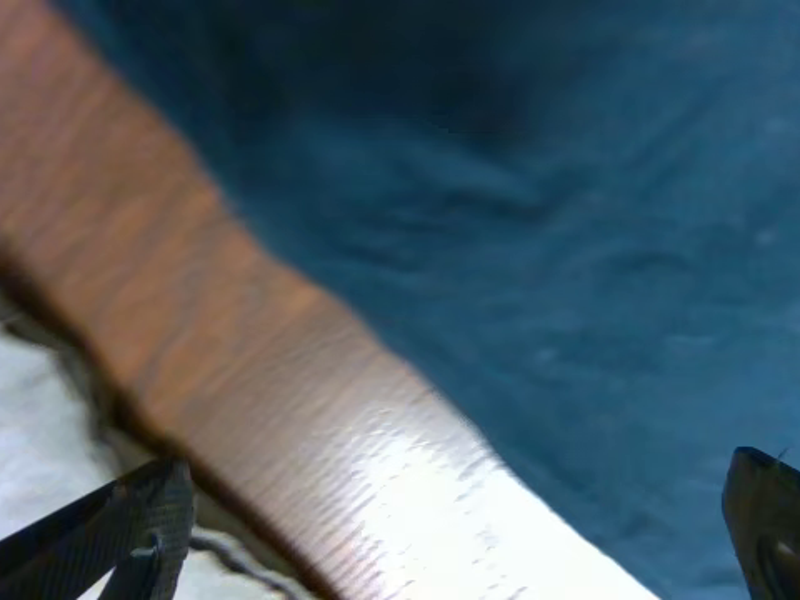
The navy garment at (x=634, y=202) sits 12.4cm from the gripper's fingertips.
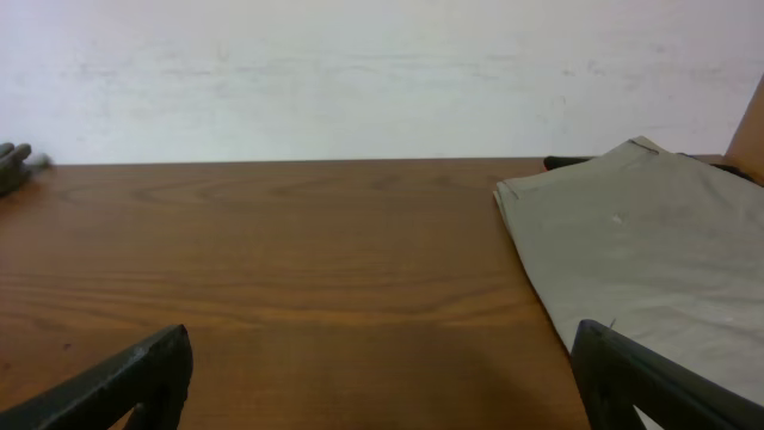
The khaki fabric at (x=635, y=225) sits 40.4cm from the gripper's fingertips.
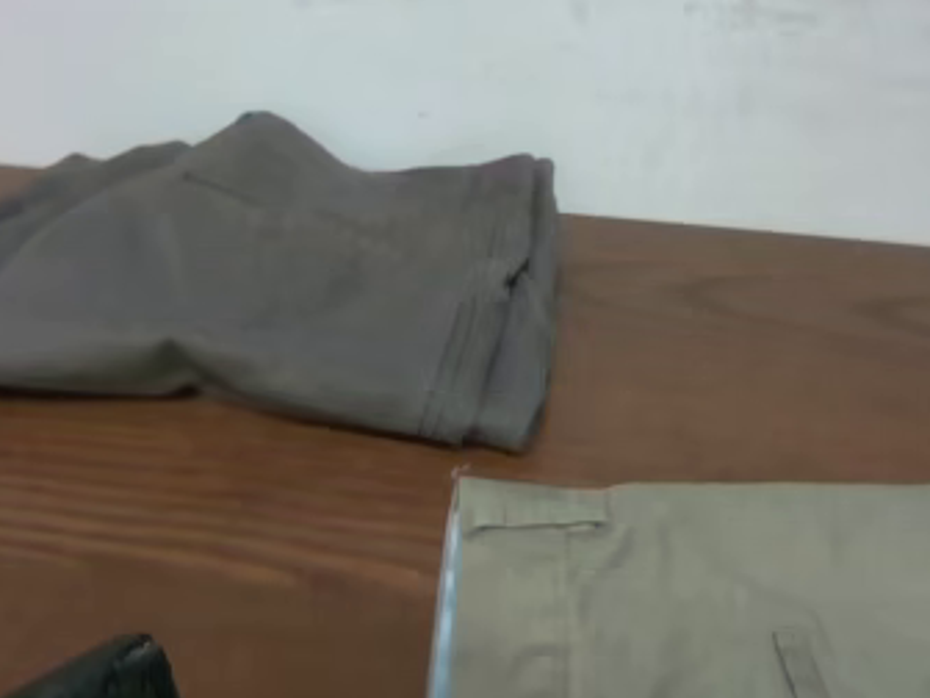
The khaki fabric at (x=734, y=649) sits 22.3cm from the gripper's fingertips.
